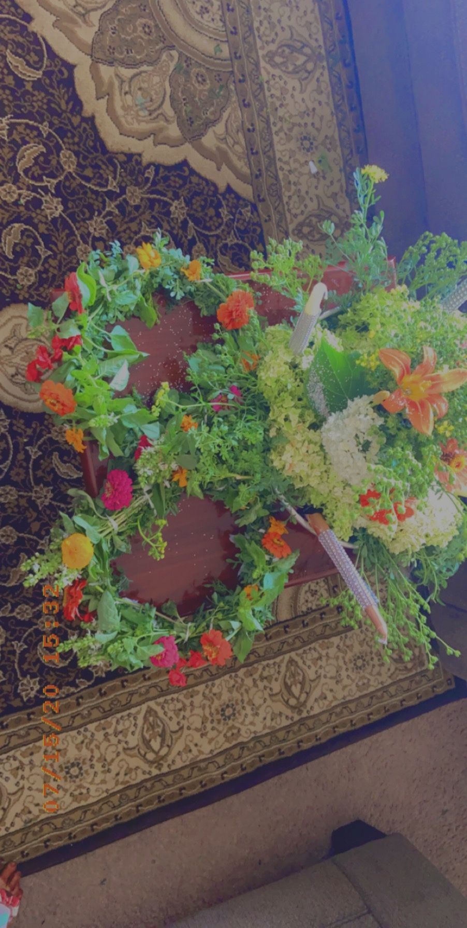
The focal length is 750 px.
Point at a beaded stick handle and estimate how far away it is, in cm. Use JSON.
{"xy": [349, 574], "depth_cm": 98.5}
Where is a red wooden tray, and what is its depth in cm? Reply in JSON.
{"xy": [196, 517], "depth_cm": 114.0}
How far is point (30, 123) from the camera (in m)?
1.459
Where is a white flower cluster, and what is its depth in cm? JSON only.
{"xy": [353, 441], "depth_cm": 89.1}
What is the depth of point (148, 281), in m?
1.089
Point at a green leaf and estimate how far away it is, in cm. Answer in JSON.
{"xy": [334, 379], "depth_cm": 91.7}
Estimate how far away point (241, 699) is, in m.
1.550
